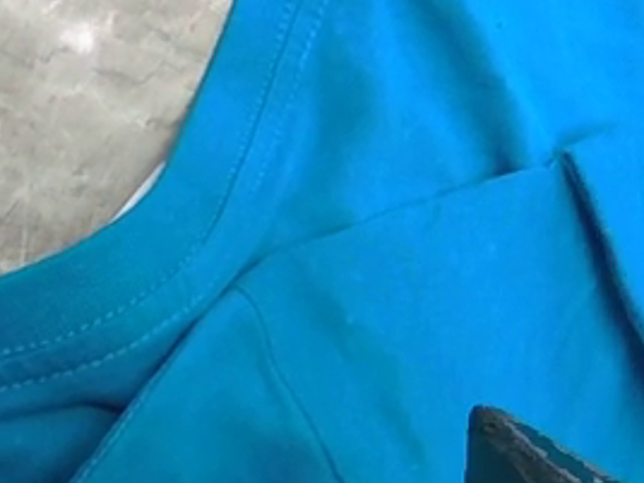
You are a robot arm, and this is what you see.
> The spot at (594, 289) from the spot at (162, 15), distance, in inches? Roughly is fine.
My estimate is 6 inches.
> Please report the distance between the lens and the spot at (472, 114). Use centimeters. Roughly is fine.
The depth is 24 centimeters.
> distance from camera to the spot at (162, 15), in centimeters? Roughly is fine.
The depth is 20 centimeters.
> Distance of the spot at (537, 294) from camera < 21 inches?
Yes
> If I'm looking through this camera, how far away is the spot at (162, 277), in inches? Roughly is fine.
That's 7 inches.
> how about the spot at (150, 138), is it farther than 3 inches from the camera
Yes
